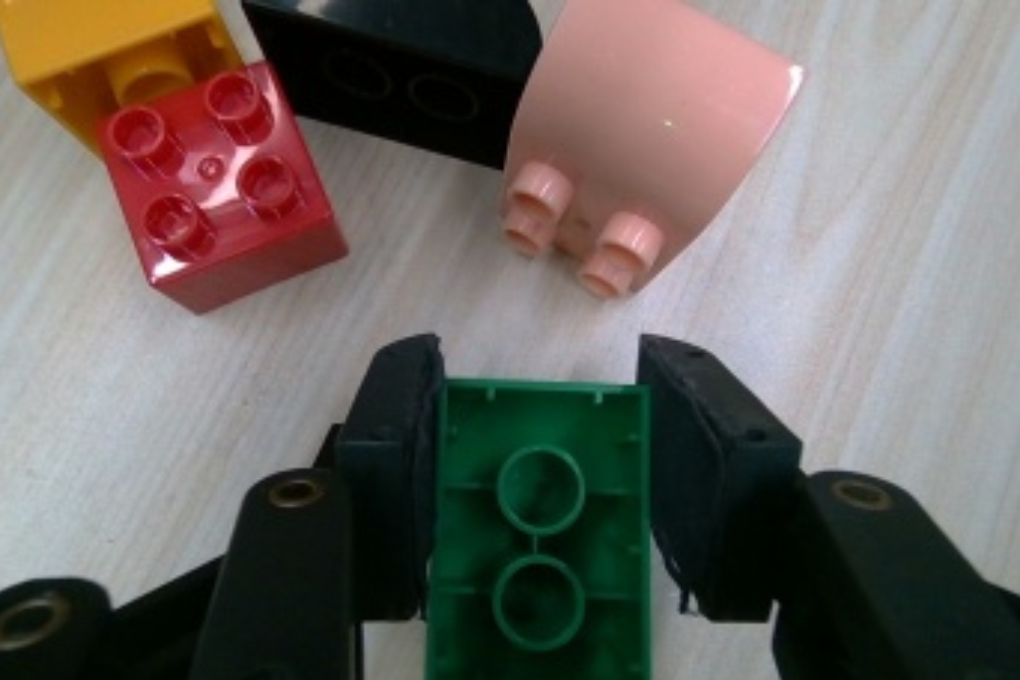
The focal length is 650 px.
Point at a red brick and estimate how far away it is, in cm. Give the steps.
Location: (222, 186)
Opposite edges: (182, 92), (256, 287)
Apparent size = sqrt((256 - 182)^2 + (287 - 92)^2) = 209 px
True size: about 3.4 cm
Distance = focal length * true size / apparent size = 650 * 3.4 / 209 = 10.6 cm
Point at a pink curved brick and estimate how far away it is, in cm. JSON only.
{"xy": [639, 132], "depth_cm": 8.7}
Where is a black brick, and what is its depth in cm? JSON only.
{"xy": [404, 70], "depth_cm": 10.7}
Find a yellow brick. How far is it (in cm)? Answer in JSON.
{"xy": [96, 52], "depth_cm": 9.8}
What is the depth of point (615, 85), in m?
0.09
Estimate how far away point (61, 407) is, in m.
0.12
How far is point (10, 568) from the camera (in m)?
0.11
